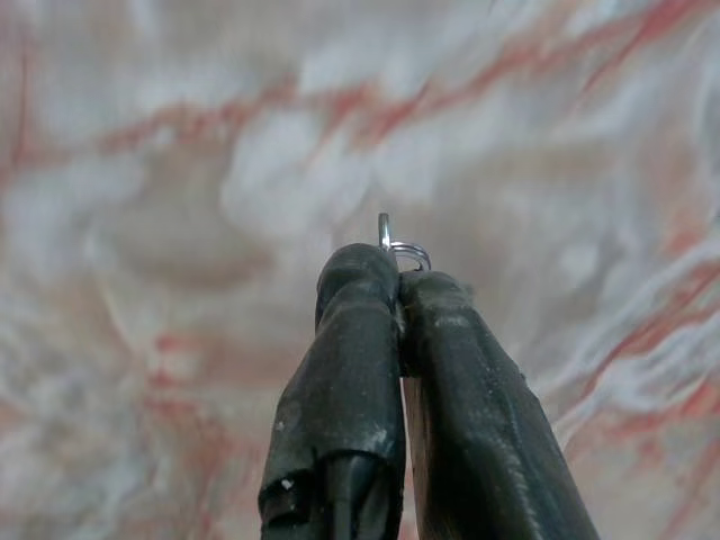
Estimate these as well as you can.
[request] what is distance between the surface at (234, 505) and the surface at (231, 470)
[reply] 4 cm.
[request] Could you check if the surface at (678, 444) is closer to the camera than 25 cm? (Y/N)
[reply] N.
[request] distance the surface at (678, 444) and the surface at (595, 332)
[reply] 15 cm.
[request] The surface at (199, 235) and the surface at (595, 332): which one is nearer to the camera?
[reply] The surface at (199, 235).
